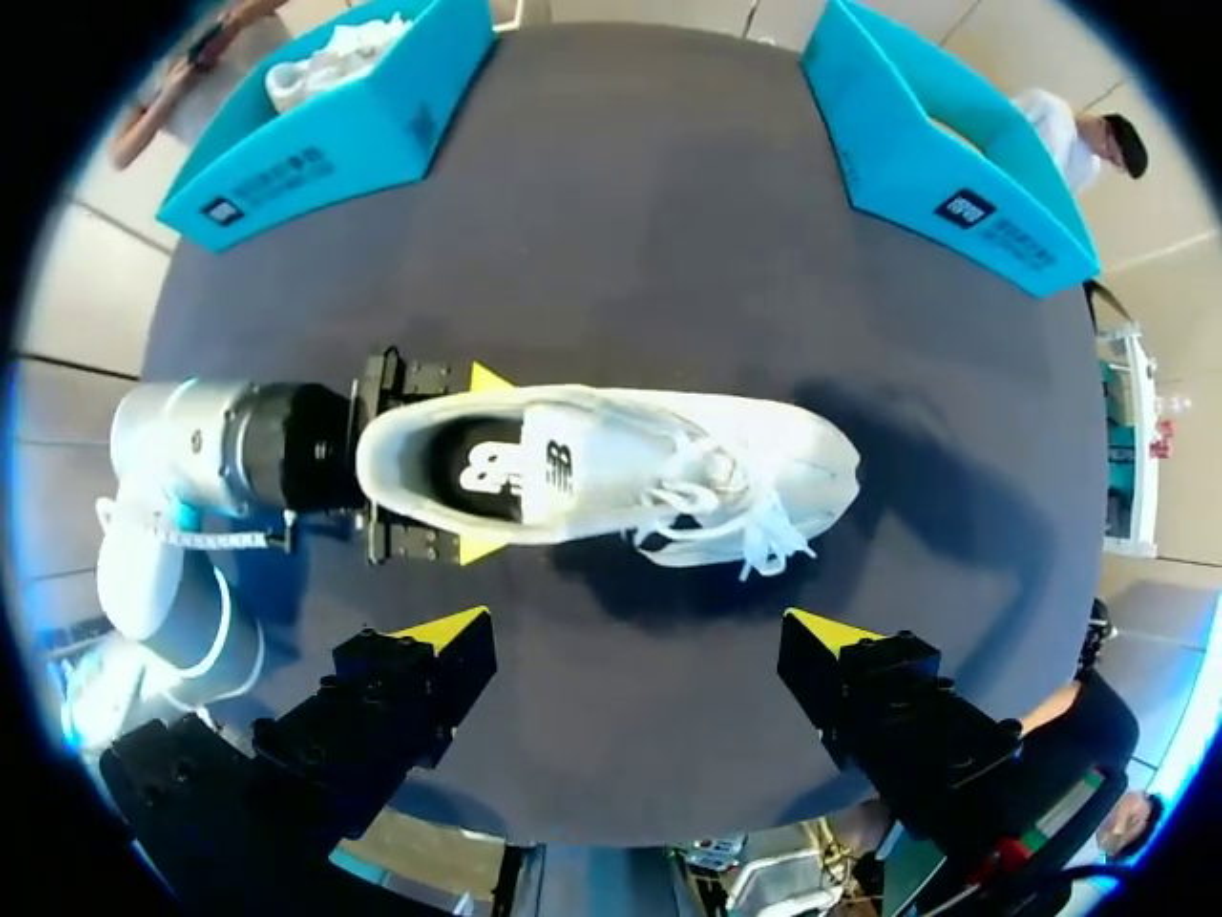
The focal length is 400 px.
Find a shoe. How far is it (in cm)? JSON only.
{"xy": [715, 478], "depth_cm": 19.5}
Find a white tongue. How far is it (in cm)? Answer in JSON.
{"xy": [587, 463], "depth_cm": 17.3}
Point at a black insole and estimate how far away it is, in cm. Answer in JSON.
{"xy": [447, 457], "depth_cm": 22.3}
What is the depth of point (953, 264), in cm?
30.0
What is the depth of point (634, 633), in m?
0.275
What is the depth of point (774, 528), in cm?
20.7
